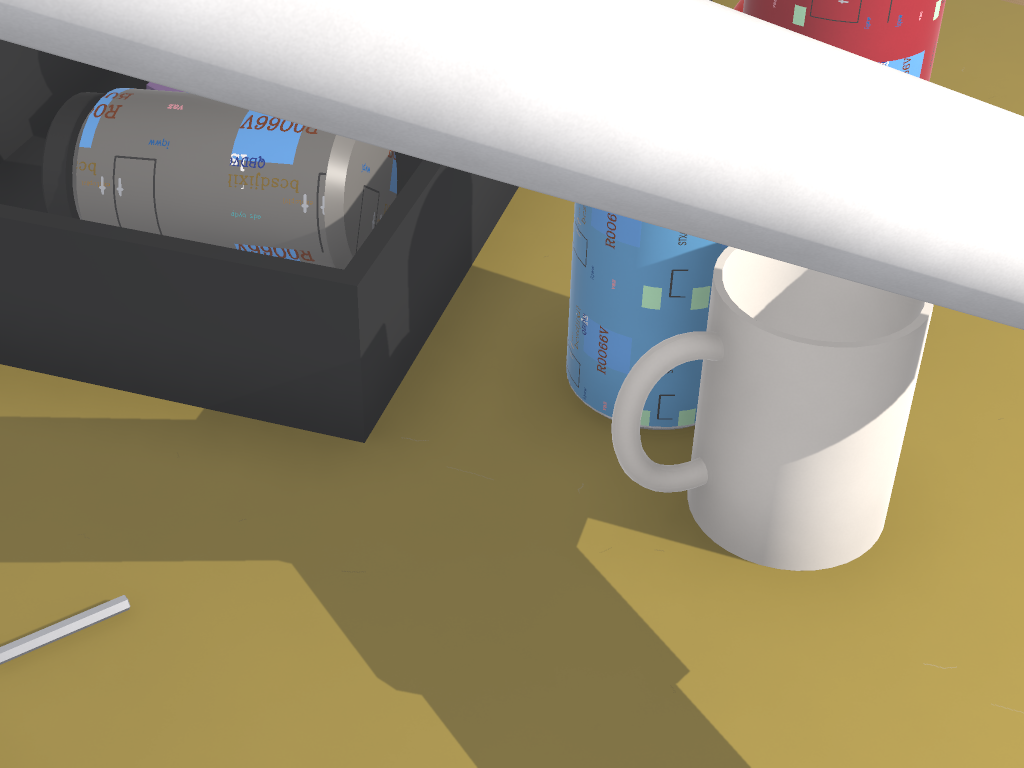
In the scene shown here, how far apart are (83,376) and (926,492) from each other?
34.3 centimetres

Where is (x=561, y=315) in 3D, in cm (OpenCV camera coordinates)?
(2.2, -3.0, 69.1)

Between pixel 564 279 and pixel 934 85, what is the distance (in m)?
0.344

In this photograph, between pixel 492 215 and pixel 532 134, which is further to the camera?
pixel 492 215

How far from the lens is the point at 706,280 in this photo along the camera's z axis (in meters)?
0.581

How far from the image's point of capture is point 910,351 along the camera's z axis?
519 millimetres

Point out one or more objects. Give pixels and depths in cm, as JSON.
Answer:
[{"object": "mug", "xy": [786, 411], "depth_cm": 52.4}]

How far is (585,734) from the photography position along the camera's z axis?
50.3 centimetres

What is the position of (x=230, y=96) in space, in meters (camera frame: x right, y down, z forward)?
(-0.056, -0.057, 0.307)

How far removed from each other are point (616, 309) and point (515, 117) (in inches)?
11.04

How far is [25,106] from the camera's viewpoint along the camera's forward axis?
2.599ft

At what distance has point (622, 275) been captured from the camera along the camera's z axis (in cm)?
58.4

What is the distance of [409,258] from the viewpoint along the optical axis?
62.7 centimetres

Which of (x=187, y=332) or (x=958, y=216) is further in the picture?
(x=187, y=332)

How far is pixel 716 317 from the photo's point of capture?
533 mm

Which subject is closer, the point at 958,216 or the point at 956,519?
the point at 958,216

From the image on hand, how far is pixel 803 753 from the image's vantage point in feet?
1.637

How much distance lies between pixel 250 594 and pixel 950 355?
32.0cm
